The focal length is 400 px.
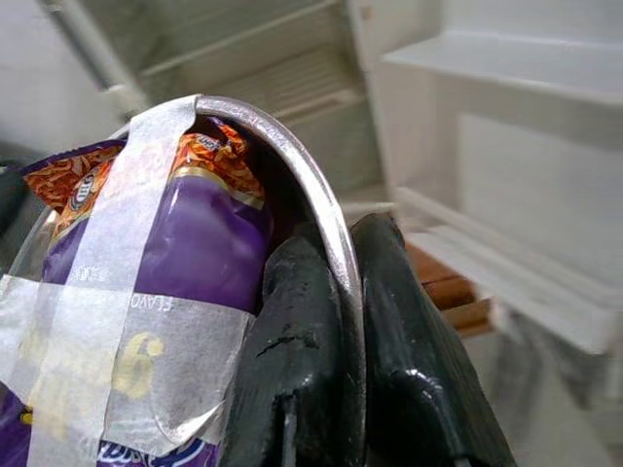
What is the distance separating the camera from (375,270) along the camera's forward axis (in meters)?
0.07

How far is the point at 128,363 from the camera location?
90 mm

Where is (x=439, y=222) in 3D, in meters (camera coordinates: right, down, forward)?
(0.212, -0.012, 0.638)

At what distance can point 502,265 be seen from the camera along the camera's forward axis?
1.861 feet

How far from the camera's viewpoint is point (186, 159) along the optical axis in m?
0.11

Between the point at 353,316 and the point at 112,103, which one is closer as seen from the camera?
the point at 353,316

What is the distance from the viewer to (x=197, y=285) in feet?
0.31

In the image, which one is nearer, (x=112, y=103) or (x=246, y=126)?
(x=246, y=126)

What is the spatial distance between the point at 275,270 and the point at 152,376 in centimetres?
3.7

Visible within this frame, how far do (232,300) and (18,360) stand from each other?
72 mm

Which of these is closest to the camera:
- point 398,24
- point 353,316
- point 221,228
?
point 353,316

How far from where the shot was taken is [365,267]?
0.234 ft

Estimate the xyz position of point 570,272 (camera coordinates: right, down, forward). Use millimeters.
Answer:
(330, 55, 489)

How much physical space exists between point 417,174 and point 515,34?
9.28 inches

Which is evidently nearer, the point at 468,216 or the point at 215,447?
the point at 215,447

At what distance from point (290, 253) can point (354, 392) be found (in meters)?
0.03

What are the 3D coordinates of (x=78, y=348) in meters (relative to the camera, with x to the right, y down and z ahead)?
(-0.059, 0.030, 0.099)

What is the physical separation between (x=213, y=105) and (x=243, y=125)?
13 mm

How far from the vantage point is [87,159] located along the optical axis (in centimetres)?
13.4

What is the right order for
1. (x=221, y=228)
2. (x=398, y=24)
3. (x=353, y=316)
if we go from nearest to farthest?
(x=353, y=316) < (x=221, y=228) < (x=398, y=24)

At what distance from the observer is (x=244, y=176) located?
0.373 feet

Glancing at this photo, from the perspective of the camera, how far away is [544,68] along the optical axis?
356 mm

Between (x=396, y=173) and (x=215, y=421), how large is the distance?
563 millimetres
